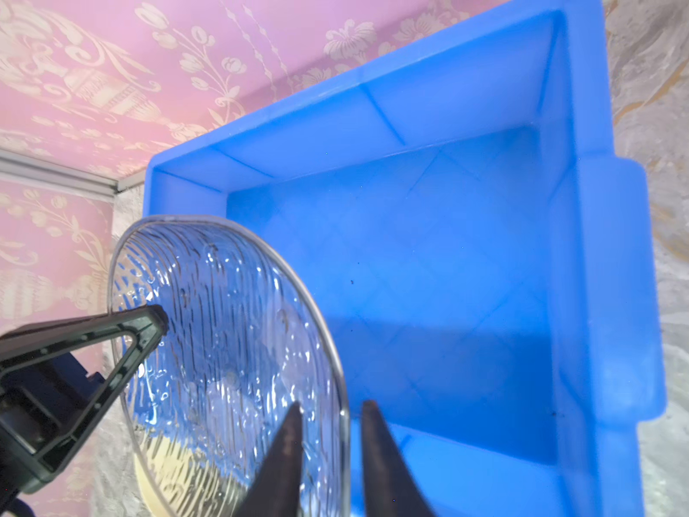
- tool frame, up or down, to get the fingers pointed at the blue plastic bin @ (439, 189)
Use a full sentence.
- It's up.
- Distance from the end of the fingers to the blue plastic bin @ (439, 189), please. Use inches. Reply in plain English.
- Distance from the fingertips to the blue plastic bin @ (439, 189): 7.5 inches.
